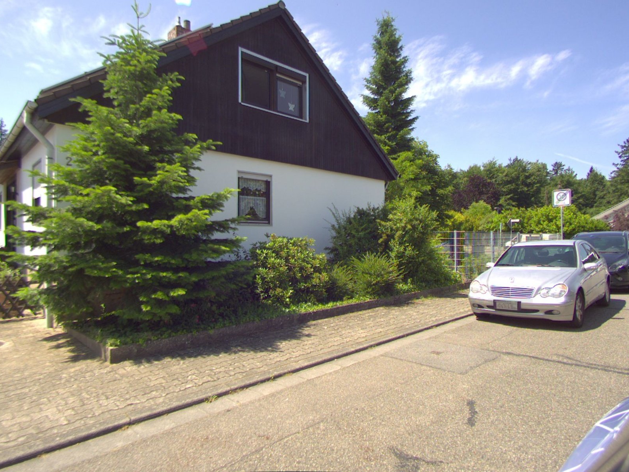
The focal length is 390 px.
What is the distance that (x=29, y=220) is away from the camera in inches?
218

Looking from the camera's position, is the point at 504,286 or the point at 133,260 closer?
the point at 133,260

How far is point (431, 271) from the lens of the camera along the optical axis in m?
10.5

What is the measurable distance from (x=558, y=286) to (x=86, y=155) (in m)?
7.92

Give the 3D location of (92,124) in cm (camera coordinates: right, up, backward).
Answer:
(-316, 153, -538)

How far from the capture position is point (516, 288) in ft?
22.5

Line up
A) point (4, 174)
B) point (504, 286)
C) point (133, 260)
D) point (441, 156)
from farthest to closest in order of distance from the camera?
point (441, 156), point (4, 174), point (504, 286), point (133, 260)

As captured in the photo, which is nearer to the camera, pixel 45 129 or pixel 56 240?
pixel 56 240

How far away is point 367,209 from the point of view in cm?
1066

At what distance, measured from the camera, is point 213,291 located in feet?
21.9

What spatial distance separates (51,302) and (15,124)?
4195 millimetres

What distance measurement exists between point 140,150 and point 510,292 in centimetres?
651

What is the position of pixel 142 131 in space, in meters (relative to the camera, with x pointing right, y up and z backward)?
(-2.63, 1.53, -5.80)

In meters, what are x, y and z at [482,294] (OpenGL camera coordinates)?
(3.06, -1.02, -7.28)

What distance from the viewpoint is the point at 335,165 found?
1161cm

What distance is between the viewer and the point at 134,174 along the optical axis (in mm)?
5675

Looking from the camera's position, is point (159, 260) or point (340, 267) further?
point (340, 267)

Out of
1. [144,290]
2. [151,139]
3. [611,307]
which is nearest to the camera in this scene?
[144,290]

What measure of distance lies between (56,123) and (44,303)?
3.27m

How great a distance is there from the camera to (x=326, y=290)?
8445 millimetres

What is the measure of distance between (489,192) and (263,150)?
224ft

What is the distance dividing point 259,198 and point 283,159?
115 centimetres

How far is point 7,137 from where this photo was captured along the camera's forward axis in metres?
8.08
